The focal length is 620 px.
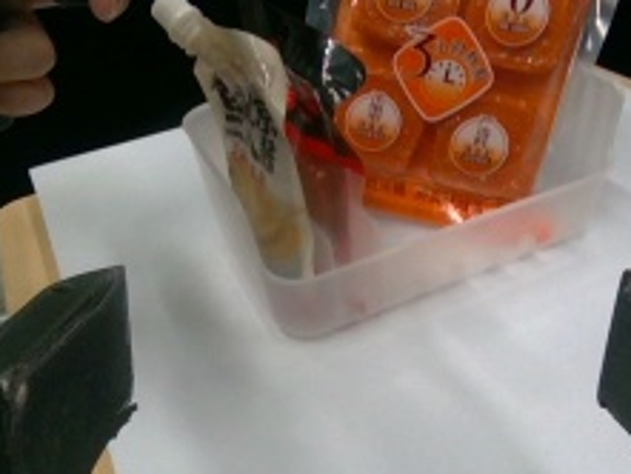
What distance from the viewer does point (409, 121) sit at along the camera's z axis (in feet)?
1.305

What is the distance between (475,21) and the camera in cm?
38.0

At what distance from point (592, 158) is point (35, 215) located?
41.9 cm

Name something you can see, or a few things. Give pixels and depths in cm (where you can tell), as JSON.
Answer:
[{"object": "clear plastic tub", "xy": [415, 269]}, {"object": "dark red-and-black packet", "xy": [329, 149], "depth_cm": 31.2}]

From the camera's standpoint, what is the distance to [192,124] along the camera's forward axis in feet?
1.244

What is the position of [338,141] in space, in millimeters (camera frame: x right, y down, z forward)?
(11, -45, 297)

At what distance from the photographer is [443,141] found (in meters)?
0.397

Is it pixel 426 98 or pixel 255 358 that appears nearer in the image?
pixel 255 358

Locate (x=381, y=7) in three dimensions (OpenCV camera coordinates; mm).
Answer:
(40, -140, 389)

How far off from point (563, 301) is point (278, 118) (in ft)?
0.636

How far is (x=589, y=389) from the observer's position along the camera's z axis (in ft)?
0.989

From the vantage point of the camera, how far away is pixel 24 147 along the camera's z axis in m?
1.438

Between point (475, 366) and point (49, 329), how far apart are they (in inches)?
11.13

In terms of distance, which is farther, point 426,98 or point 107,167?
point 107,167

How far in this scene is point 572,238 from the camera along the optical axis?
39.7 centimetres

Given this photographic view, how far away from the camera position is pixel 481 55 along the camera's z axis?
0.381m

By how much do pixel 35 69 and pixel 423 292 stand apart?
23.0cm

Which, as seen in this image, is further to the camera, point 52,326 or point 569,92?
point 569,92
